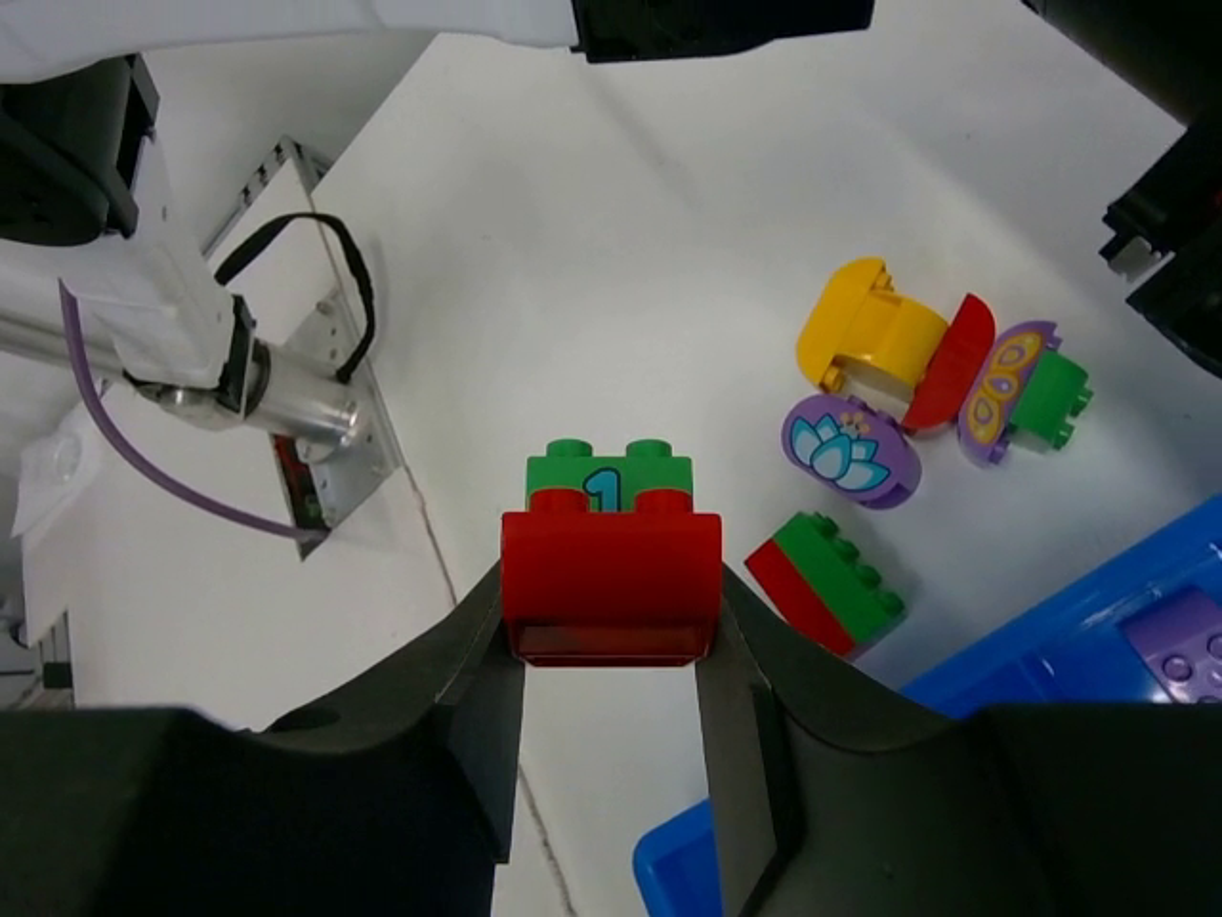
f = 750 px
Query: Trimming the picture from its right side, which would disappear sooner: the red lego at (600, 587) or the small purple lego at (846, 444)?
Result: the small purple lego
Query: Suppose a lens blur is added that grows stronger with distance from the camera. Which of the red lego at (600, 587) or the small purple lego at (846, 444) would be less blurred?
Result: the red lego
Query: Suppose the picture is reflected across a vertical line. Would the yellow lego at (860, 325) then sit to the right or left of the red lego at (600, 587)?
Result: left
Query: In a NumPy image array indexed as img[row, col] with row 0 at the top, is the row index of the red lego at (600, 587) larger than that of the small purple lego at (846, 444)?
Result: yes
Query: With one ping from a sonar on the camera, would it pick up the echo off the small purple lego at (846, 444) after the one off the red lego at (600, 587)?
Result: yes
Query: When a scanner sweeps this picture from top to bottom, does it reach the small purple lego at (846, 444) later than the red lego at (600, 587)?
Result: no
